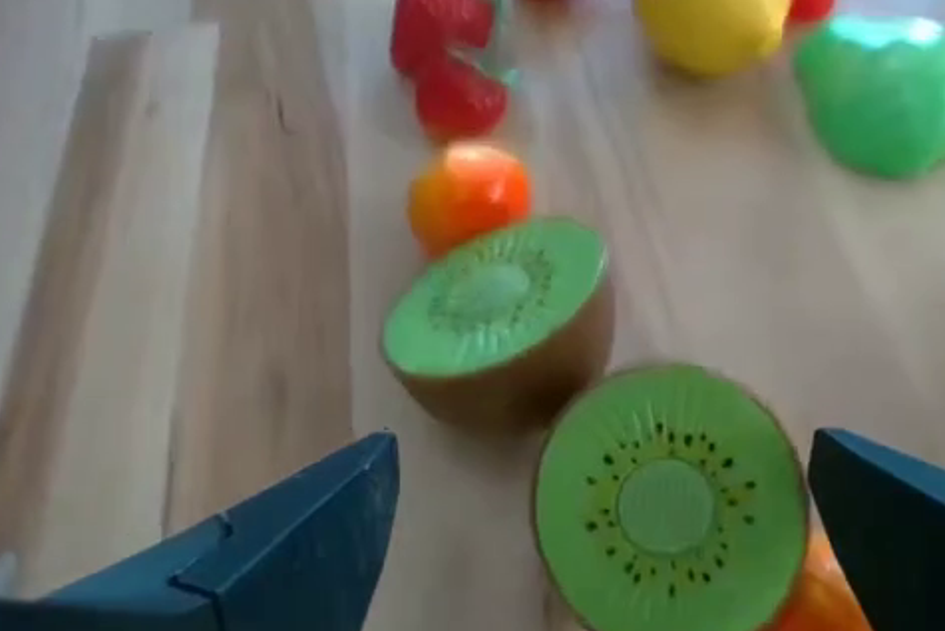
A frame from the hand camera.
Q: how far sideways is the orange fruit near (470,192) from the tool tip
A: Looks like 3.1 centimeters left.
Q: tool tip to the half kiwi near (669,488), in tool frame
A: Travel 0.9 centimeters right, 0.8 centimeters down and 0.0 centimeters forward.
Q: What's the along-axis gap between the gripper tips and the orange fruit near (470,192)?
A: Around 6.4 centimeters forward.
